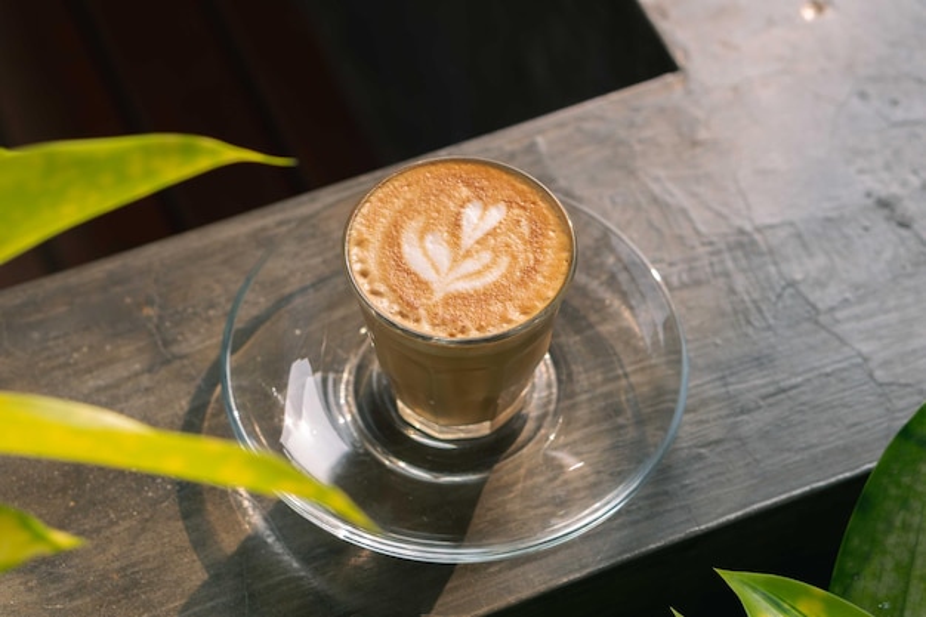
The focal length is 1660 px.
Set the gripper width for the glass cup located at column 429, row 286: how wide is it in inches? Something like 2.7 inches.
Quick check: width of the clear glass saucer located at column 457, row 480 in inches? About 6.0 inches.
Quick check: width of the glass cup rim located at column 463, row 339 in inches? I'd say 2.8 inches.
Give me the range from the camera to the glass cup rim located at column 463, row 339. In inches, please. Roughly 19.7 inches.
